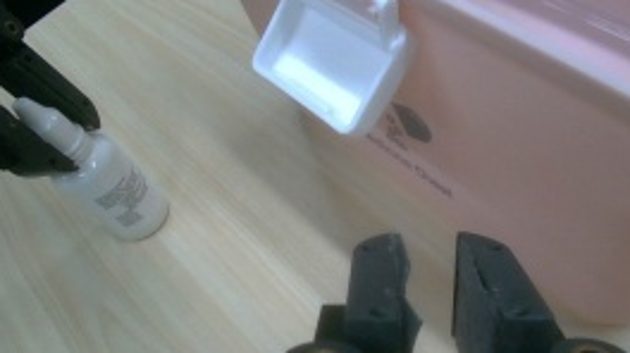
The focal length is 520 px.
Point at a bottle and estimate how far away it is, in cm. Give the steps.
Position in the image: (106, 187)
Endpoints: (19, 97), (154, 232)
Apparent size = sqrt((154 - 19)^2 + (232 - 97)^2) = 191 px
True size: about 8.2 cm
Depth = focal length * true size / apparent size = 520 * 8.2 / 191 = 22.3 cm
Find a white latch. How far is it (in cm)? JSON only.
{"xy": [332, 56], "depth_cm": 14.4}
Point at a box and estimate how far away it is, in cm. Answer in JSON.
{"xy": [593, 91], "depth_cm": 9.8}
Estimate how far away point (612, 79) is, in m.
0.094
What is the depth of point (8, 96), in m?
0.338
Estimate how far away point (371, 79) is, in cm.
13.7
